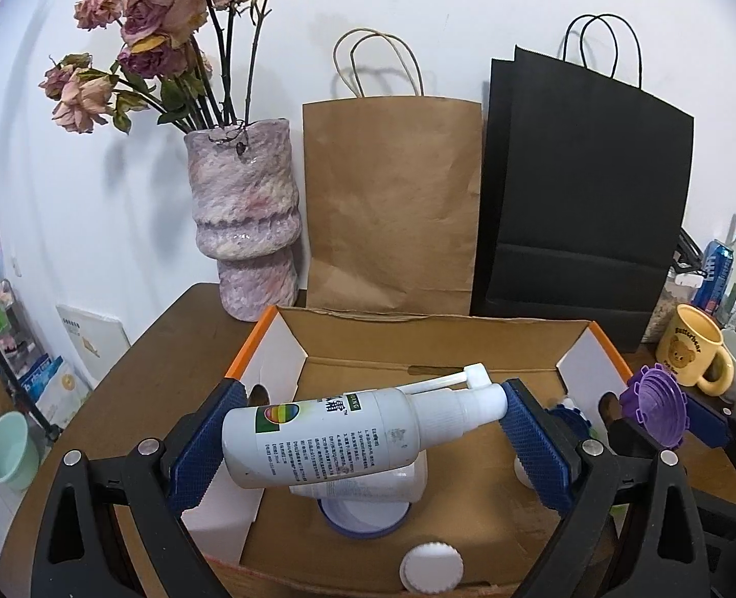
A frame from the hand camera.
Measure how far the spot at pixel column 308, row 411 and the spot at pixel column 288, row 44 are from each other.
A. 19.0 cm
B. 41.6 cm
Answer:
B
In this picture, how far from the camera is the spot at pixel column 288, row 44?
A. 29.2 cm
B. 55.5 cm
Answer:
A
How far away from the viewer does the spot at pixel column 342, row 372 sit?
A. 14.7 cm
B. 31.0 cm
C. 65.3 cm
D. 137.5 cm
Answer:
B
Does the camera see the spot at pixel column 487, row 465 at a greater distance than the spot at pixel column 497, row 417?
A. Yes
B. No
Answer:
A
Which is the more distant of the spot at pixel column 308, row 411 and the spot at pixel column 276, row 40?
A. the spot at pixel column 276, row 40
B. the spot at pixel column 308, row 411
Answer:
A
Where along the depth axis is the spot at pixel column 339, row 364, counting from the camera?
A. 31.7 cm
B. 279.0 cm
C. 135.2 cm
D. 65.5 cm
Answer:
A
